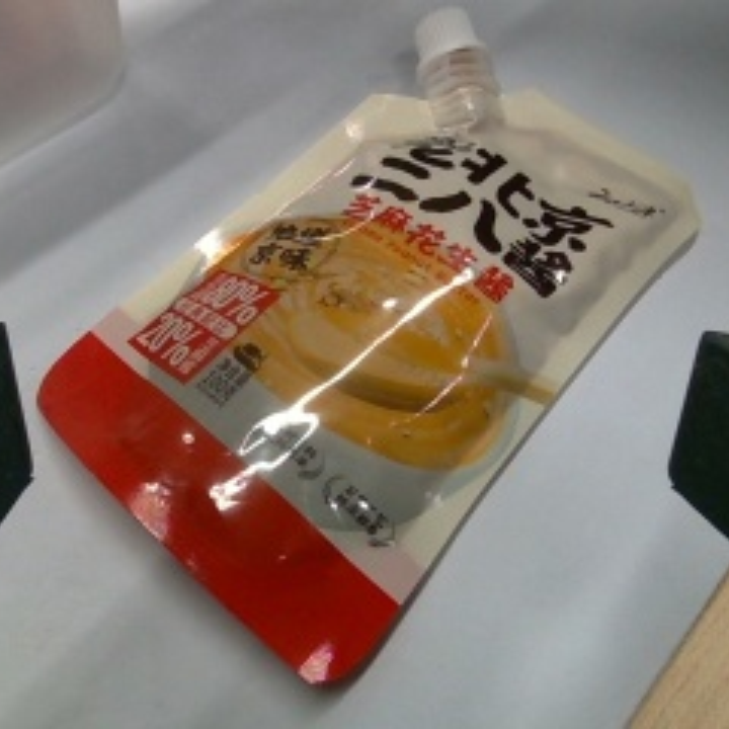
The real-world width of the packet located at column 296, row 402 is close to 3.6 inches.
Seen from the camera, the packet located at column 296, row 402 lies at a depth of 5.3 inches.
